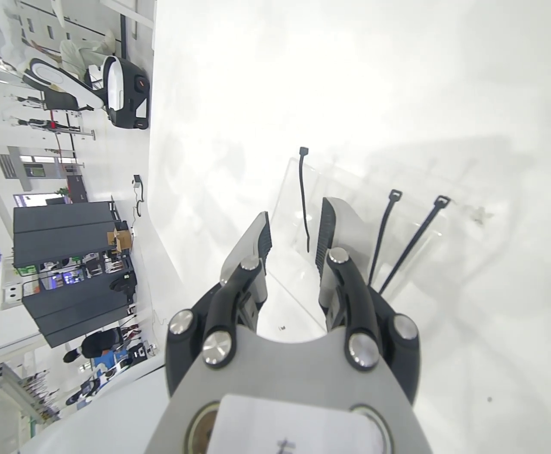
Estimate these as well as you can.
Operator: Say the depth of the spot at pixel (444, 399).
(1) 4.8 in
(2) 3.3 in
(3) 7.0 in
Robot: (1)
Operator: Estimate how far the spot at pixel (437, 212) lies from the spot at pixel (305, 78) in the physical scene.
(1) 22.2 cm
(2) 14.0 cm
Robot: (2)
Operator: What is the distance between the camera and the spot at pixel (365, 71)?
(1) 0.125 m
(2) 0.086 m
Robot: (1)
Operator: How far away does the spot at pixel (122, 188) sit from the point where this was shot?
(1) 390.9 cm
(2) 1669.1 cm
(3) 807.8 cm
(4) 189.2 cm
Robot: (1)
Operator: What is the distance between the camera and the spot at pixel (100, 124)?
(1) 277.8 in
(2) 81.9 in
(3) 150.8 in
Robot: (3)
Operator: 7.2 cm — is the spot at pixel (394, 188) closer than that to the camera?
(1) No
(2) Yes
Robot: (1)
